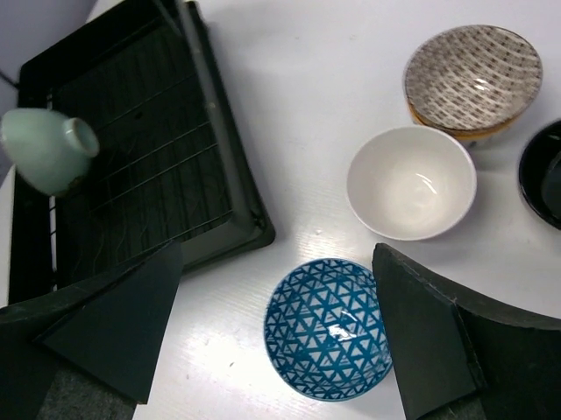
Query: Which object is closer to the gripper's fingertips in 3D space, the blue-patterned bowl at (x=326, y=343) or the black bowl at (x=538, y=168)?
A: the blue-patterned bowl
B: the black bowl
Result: A
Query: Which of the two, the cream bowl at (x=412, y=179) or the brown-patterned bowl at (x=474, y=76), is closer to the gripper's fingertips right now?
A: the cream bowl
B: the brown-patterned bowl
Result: A
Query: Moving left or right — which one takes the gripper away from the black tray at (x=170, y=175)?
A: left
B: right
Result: B
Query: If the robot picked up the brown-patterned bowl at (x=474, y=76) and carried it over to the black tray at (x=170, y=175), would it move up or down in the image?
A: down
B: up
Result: A
